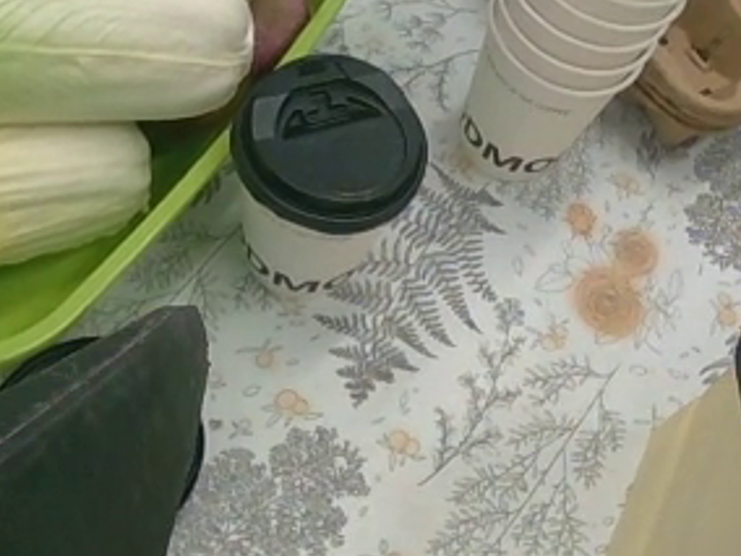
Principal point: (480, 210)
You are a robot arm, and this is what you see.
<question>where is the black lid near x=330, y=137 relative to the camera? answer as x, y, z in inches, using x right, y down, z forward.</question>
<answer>(-2.7, -1.3, 18.2)</answer>
